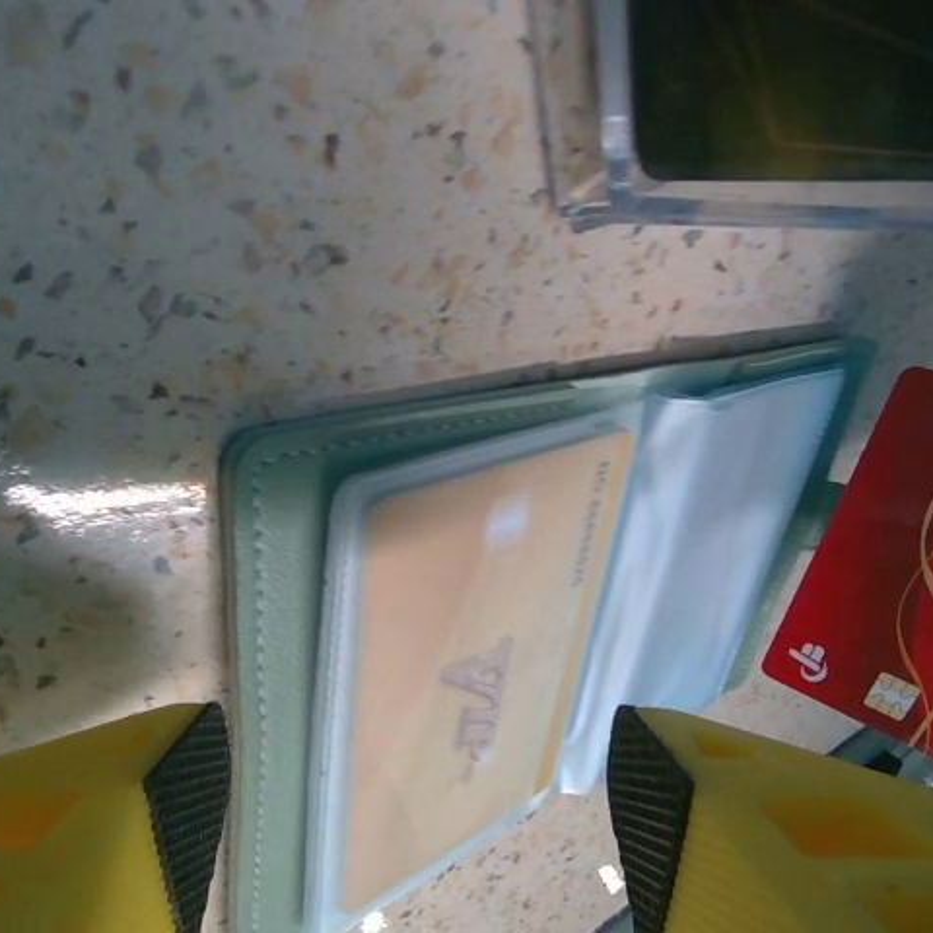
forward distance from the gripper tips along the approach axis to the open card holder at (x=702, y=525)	7 centimeters
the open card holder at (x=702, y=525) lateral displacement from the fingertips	right by 6 centimeters
